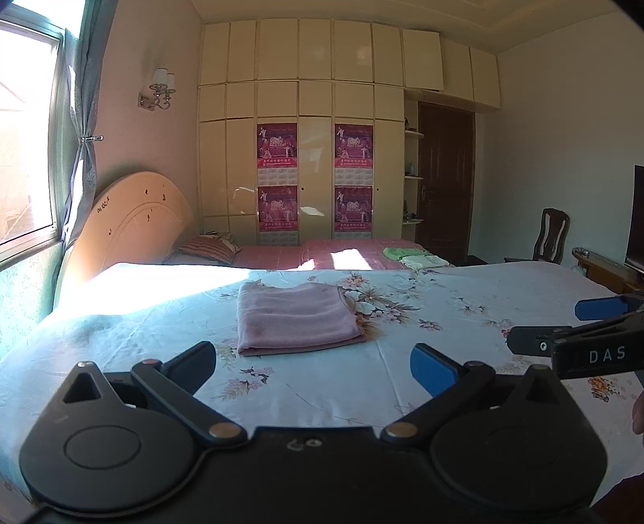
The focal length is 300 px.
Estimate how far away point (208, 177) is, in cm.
270.2
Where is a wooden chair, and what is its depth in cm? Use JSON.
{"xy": [552, 238], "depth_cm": 220.5}
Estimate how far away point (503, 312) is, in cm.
66.2
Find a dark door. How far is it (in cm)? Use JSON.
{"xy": [445, 181], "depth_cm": 339.4}
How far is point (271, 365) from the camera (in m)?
0.508
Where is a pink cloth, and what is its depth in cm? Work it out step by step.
Position in the image: (296, 317)
Edges: (237, 319), (360, 319)
Span in pixels = 360 - 237 = 123 px
True span ≈ 24.8 cm
Depth = focal length × true span / span in pixels = 300 × 24.8 / 123 = 60.5 cm
